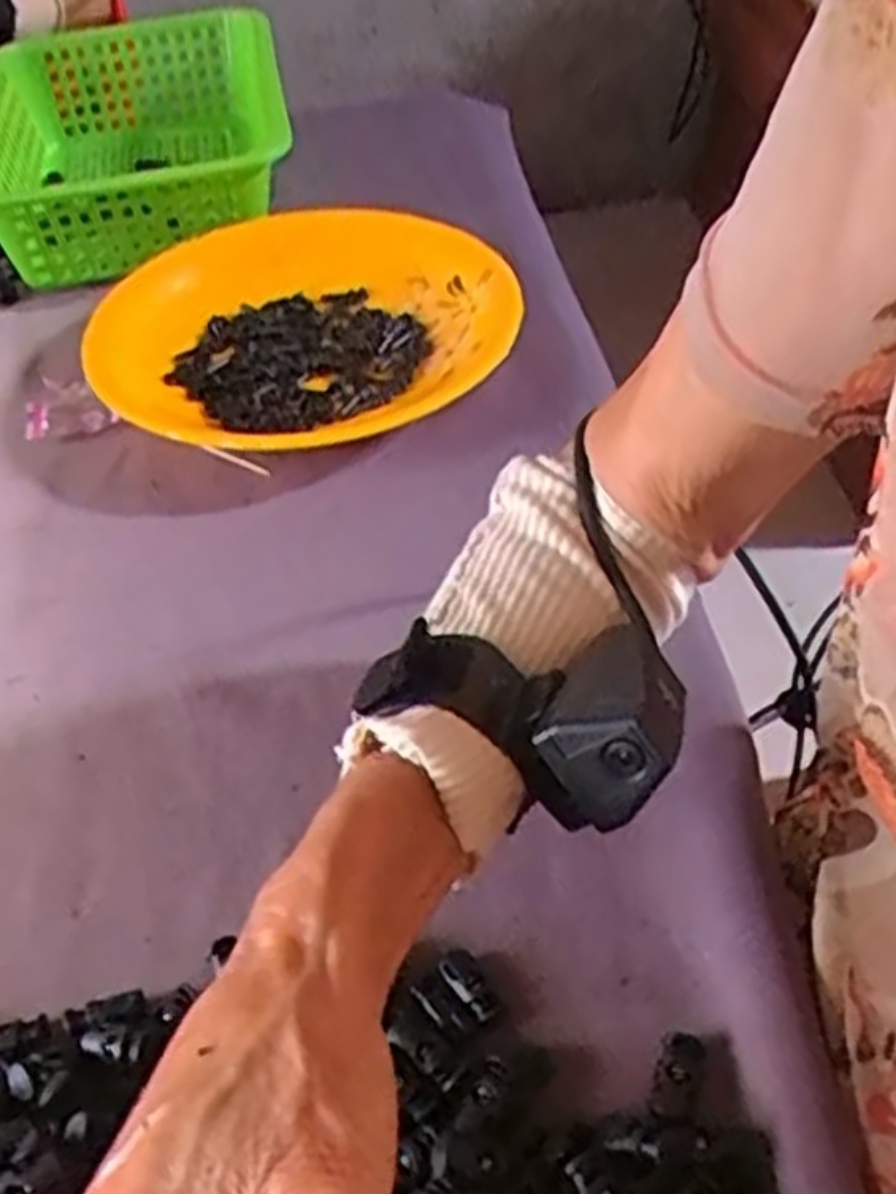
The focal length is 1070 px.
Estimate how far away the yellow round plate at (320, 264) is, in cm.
63.6
